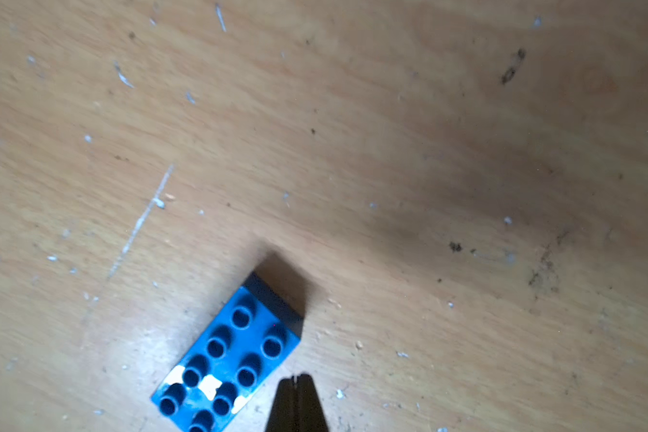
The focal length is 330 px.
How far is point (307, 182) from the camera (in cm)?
13.8
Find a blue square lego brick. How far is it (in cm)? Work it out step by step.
Location: (252, 333)
Edges: (199, 337), (257, 388)
Apparent size = √((257 - 199)² + (388 - 337)²) = 77 px
Real size ≈ 2.9 cm
Depth = focal length · real size / apparent size = 330 · 2.9 / 77 = 12.4 cm
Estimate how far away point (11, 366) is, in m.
0.16
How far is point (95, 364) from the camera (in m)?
0.16
